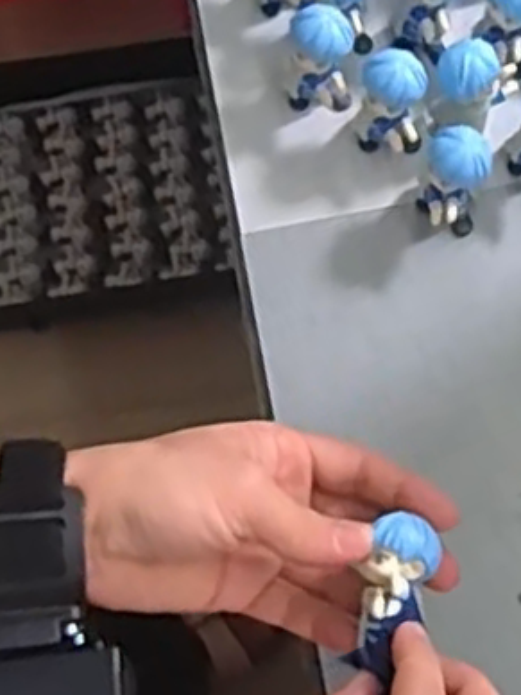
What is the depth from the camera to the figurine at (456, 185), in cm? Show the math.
Opposite edges: (468, 125), (434, 227)
True size parallel to the image plane: about 4.9 cm
Size in the image = sqrt((468 - 434)^2 + (227 - 125)^2) = 108 px
Focal length: about 1110 px
Depth = focal length * true size / size in the image = 1110 * 4.9 / 108 = 50.4 cm
